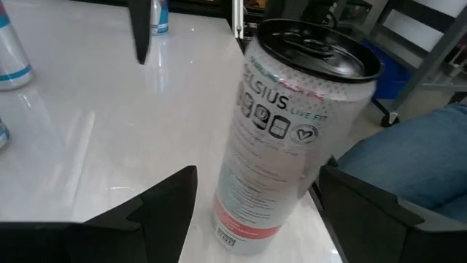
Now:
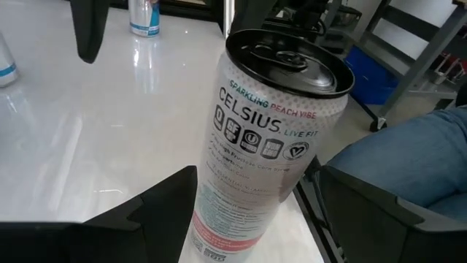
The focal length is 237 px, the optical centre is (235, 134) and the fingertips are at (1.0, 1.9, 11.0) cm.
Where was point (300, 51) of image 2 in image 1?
[324, 39]
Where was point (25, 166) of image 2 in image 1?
[40, 165]
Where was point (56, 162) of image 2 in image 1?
[69, 161]
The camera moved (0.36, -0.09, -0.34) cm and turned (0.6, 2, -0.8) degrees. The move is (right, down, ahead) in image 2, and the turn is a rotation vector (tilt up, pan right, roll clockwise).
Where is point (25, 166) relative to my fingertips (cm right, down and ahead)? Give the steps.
In image 1: (40, 165)
Lens distortion: small
With the camera's turn undone = (40, 165) rotated by (-0.6, -2, 0.8) degrees = (25, 166)
Shift in x = 25 − 25 = 0 px, too small to triangulate
Depth by eye ≈ 20.5 cm
Right of the camera ≈ -18.4 cm
Down from the camera ≈ 2.8 cm
From the fingertips = (right, down, depth) − fingertips = (-18.4, 2.8, 20.5) − (1.0, 1.9, 11.0) = (-19.4, 0.9, 9.5) cm
Between the fingers? no
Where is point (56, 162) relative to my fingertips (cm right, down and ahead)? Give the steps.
In image 1: (69, 161)
Lens distortion: small
With the camera's turn undone = (69, 161) rotated by (-0.6, -2, 0.8) degrees = (56, 162)
Shift in x = 56 − 56 = 0 px, too small to triangulate
Depth by eye ≈ 21.3 cm
Right of the camera ≈ -16.3 cm
Down from the camera ≈ 2.6 cm
From the fingertips = (right, down, depth) − fingertips = (-16.3, 2.6, 21.3) − (1.0, 1.9, 11.0) = (-17.3, 0.7, 10.3) cm
Between the fingers? no
